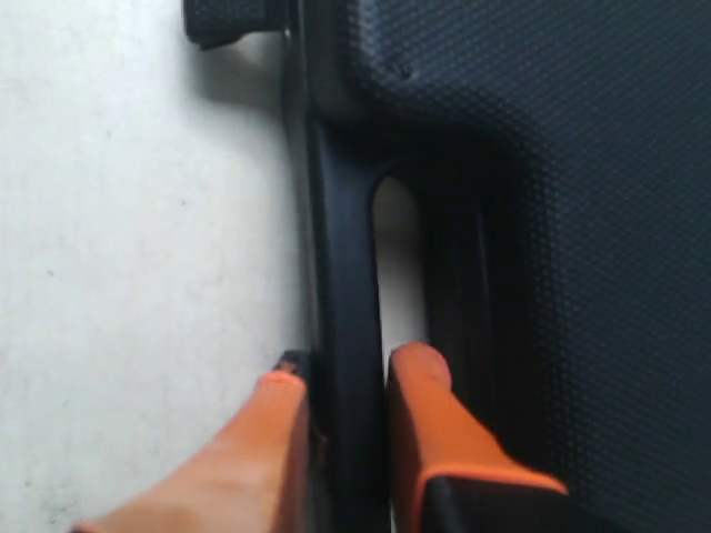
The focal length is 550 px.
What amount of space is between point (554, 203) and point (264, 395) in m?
0.067

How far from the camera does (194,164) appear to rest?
136 millimetres

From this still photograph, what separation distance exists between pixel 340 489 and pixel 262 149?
0.272 ft

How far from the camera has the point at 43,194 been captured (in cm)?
12.6

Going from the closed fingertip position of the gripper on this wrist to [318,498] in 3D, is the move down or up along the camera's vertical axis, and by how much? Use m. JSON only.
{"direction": "down", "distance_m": 0.022}

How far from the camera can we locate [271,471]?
78 mm

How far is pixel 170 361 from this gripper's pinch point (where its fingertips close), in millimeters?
44

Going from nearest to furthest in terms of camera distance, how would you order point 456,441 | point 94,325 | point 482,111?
point 456,441 → point 482,111 → point 94,325

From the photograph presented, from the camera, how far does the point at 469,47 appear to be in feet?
0.339

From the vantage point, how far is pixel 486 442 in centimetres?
8.3

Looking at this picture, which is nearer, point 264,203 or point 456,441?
point 456,441

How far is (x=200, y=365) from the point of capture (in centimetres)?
13.3

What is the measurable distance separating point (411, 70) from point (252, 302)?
0.229ft

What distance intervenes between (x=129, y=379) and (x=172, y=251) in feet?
0.102

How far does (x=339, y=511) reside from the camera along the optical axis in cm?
10.7

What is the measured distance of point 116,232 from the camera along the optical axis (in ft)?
0.425

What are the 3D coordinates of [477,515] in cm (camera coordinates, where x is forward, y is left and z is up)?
(6.7, -1.5, -3.3)

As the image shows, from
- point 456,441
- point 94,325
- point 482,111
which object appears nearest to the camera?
point 456,441

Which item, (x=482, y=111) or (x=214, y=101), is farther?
(x=214, y=101)

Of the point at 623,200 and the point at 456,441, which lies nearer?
the point at 456,441

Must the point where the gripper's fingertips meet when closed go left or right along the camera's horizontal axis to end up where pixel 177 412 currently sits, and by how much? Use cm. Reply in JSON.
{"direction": "left", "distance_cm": 4.1}

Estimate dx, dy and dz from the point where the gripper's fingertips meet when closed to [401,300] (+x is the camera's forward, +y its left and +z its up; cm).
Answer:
(2.7, -1.4, 1.7)

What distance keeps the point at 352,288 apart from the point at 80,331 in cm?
6.5

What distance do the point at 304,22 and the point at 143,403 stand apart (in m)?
0.092

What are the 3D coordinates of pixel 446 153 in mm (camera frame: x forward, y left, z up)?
(113, -19, 19)

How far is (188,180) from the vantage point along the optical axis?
13.6cm

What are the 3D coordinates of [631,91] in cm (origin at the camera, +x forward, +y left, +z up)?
(11.3, -5.7, 3.1)
